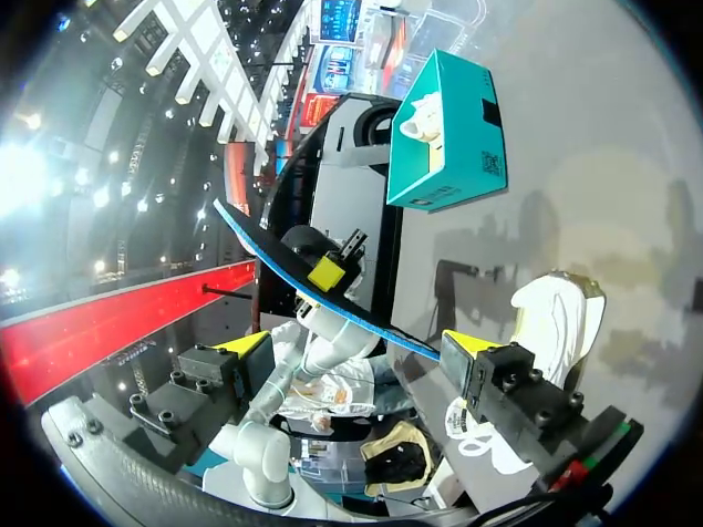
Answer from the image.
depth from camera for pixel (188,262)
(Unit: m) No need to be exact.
Somewhere near 5.38 m.
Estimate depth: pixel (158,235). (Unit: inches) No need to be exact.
I'd estimate 166 in.
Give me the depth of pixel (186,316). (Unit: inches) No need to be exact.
The camera is 212 in from pixel (186,316).
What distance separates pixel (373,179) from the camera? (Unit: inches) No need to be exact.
It's roughly 104 in from the lens.
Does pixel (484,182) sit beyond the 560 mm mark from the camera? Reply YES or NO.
NO
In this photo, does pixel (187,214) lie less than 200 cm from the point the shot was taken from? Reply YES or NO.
NO
